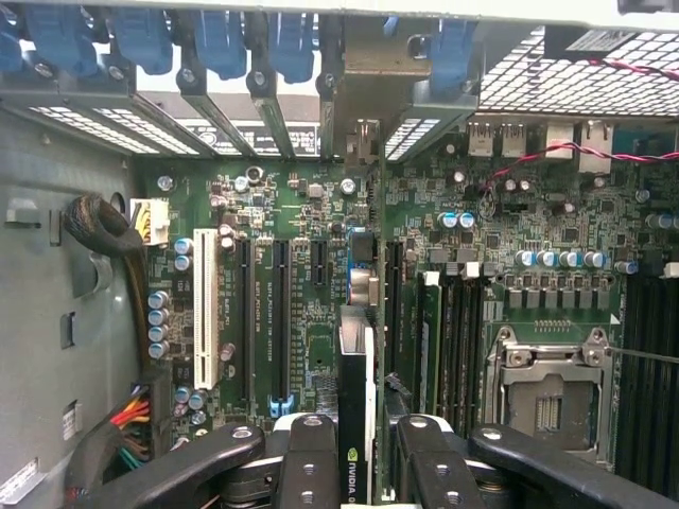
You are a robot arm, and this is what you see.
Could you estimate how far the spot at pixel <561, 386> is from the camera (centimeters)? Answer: 24.2cm from the camera.
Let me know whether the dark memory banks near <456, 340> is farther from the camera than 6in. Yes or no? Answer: yes
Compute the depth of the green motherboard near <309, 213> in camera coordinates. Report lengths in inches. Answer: Roughly 9.1in.
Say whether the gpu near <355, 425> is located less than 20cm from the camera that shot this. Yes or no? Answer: yes
